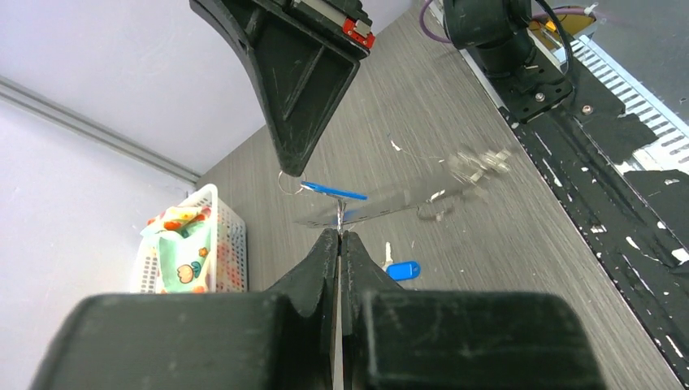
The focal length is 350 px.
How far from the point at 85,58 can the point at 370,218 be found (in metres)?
0.64

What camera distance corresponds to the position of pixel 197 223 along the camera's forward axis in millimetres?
683

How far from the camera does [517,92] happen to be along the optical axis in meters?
0.45

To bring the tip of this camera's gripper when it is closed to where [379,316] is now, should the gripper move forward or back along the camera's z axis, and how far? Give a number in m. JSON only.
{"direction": "back", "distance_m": 0.116}

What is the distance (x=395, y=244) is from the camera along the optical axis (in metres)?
0.49

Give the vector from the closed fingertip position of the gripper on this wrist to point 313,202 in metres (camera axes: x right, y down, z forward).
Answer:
(-0.053, -0.008, 0.477)

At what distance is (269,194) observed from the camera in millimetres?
720

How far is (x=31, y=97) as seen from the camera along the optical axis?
0.71 metres

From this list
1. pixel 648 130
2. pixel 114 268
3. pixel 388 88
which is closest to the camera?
pixel 648 130

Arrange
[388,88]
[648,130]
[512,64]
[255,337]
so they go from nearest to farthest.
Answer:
1. [255,337]
2. [648,130]
3. [512,64]
4. [388,88]

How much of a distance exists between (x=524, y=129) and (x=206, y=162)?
0.77 metres

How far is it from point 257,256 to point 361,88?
375 millimetres

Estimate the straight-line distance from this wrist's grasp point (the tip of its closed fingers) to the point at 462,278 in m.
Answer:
0.31

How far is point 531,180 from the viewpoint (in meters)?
0.41

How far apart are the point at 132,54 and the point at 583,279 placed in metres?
0.82

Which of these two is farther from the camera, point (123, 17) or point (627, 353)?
point (123, 17)

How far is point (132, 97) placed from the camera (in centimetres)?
75.5

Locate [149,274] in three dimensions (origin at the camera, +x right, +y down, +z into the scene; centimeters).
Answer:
(-40.3, 16.0, 72.3)

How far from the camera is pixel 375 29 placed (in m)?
0.72

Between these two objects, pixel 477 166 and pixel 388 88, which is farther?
pixel 388 88

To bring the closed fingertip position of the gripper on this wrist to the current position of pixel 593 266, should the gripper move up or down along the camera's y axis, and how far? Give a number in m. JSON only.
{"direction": "down", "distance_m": 0.050}

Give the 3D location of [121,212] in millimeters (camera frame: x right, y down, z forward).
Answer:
(-492, 34, 769)

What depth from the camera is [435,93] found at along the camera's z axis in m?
0.55

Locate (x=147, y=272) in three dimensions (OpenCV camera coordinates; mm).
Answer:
(-408, 156, 722)

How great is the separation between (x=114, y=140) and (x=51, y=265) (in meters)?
0.32

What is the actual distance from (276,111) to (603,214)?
340 millimetres

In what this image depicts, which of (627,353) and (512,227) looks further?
(512,227)
